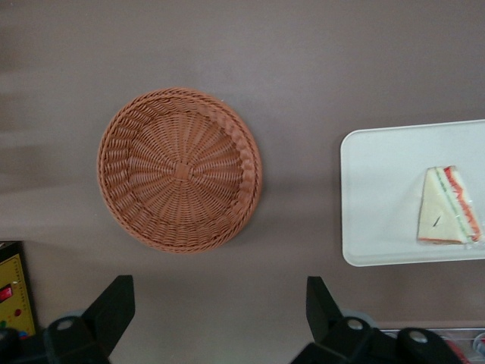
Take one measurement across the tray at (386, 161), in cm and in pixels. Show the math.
Real span ≈ 26.4 cm
Edge pixels: (411, 126), (416, 262)
Apparent span = √((416 - 411)² + (262 - 126)²) = 136 px
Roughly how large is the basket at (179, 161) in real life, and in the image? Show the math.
Real span ≈ 29.0 cm
Edge pixels: (179, 88), (179, 252)
Apparent span = 252 - 88 = 164 px
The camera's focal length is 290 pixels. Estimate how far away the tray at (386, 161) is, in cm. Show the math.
Depth = focal length × real span / apparent span = 290 × 26.4 / 136 = 56.3 cm
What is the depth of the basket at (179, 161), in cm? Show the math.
Depth = focal length × real span / apparent span = 290 × 29.0 / 164 = 51.3 cm
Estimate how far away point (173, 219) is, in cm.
57.3
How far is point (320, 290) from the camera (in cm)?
12.9
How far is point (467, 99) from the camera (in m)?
0.514
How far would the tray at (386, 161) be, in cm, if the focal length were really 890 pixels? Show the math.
Depth = focal length × real span / apparent span = 890 × 26.4 / 136 = 172.8 cm
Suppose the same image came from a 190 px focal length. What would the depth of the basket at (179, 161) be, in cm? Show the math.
Depth = focal length × real span / apparent span = 190 × 29.0 / 164 = 33.6 cm
